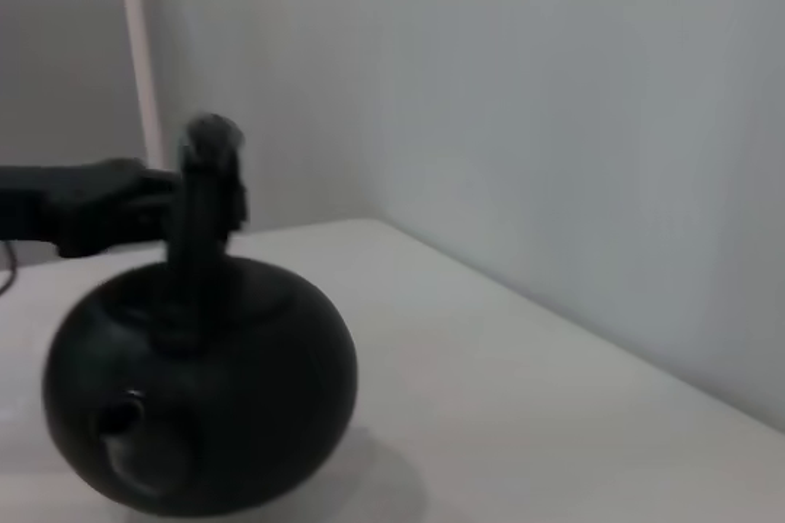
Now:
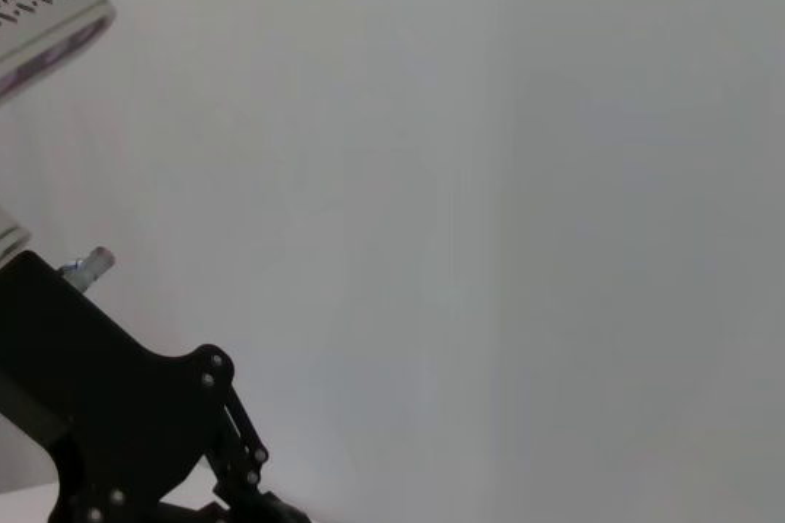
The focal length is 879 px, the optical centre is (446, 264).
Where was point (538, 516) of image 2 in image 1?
[774, 300]
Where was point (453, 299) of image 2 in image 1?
[697, 47]
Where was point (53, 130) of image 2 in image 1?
out of view
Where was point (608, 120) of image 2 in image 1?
out of view
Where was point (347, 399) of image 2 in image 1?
[553, 162]
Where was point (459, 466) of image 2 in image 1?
[681, 241]
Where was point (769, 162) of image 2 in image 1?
out of view
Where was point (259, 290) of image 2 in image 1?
[461, 38]
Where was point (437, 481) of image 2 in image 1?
[653, 255]
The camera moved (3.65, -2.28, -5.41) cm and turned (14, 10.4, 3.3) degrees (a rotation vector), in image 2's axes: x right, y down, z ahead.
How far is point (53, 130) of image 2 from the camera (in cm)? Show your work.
In image 1: out of view, so can't triangulate
Depth ≈ 93.3 cm
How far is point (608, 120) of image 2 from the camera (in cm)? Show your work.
In image 1: out of view, so can't triangulate
Depth ≈ 46.7 cm
